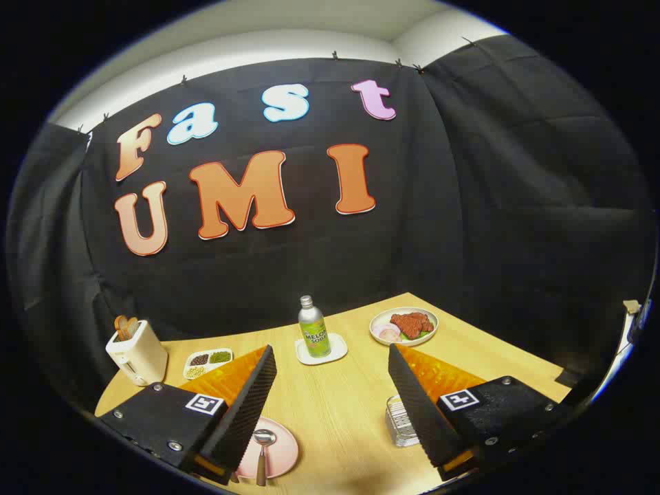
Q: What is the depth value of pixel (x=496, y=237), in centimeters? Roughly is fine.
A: 75 centimeters
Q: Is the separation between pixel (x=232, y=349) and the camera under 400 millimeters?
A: no
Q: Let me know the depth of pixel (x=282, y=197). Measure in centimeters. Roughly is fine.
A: 79 centimeters
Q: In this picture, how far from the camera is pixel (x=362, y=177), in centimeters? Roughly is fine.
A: 84 centimeters
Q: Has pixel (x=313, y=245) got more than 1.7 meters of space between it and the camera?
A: no
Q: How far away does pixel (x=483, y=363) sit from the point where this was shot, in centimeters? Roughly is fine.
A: 35 centimeters
